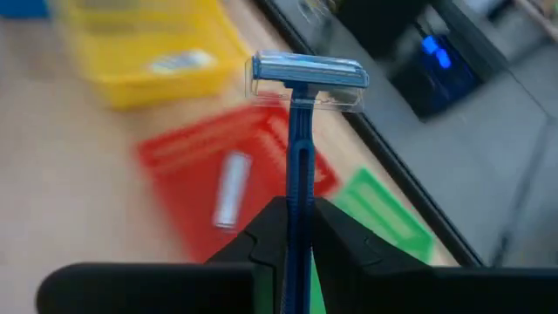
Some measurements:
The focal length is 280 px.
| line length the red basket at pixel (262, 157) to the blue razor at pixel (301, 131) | 8 in |
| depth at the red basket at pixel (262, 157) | 12 in |
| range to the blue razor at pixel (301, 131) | 4 in |
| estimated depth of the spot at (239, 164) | 11 in |
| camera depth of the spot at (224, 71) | 11 in |
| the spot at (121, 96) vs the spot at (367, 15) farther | the spot at (367, 15) |
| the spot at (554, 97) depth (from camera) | 137 in |
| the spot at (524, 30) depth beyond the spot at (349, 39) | 35 in |
